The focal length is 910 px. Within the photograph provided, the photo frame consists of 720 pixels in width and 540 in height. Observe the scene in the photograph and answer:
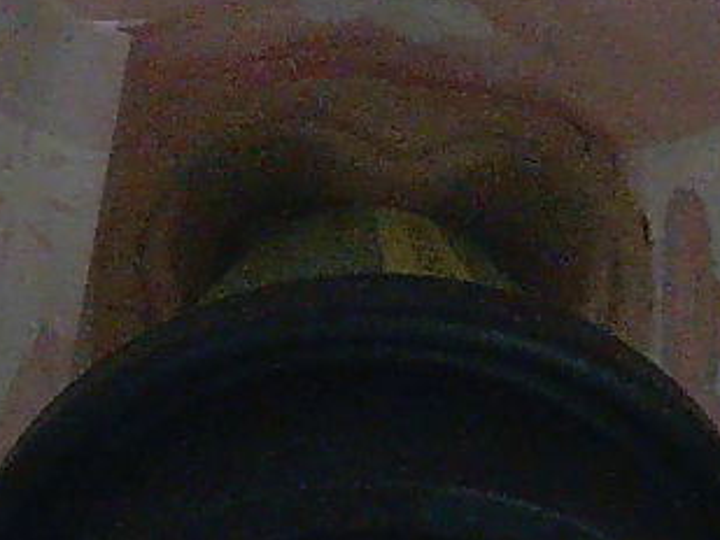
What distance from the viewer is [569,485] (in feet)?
0.261

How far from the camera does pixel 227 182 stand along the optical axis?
20.4 centimetres

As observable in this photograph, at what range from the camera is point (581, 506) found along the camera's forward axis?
0.254ft

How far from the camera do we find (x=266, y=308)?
0.086 m

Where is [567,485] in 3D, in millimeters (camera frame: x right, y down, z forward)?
(18, 19, 79)

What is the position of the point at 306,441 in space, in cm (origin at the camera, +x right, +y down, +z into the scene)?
(-0.5, 1.5, 7.9)

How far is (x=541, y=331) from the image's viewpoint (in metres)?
0.086

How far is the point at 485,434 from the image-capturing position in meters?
0.082

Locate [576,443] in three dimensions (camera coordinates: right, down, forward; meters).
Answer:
(0.020, 0.016, 0.085)

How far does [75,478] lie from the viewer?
87 millimetres

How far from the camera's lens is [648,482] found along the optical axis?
0.086m

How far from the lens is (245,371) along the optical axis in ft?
0.280

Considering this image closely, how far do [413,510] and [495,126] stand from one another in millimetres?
135
